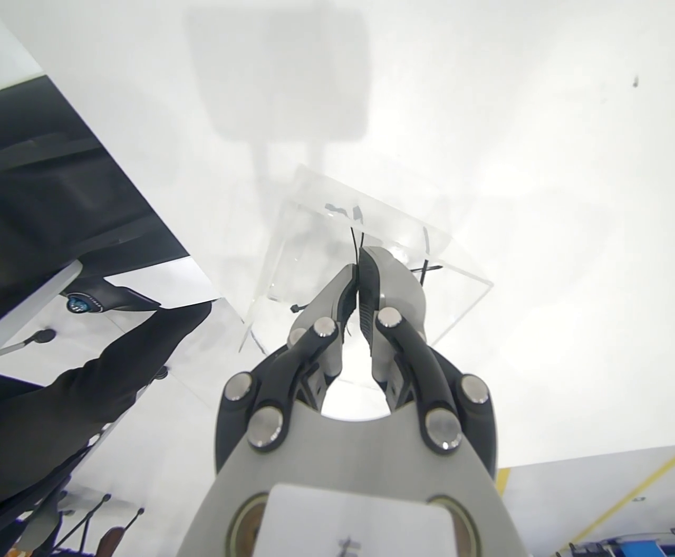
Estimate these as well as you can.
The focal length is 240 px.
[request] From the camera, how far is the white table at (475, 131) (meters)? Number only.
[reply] 0.109
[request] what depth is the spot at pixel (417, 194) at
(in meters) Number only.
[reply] 0.124
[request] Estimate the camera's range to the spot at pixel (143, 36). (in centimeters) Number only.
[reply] 8.8
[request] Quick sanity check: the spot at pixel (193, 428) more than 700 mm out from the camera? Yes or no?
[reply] Yes
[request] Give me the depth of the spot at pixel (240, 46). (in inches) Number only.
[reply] 3.6
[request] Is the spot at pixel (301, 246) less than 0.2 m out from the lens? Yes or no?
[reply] Yes
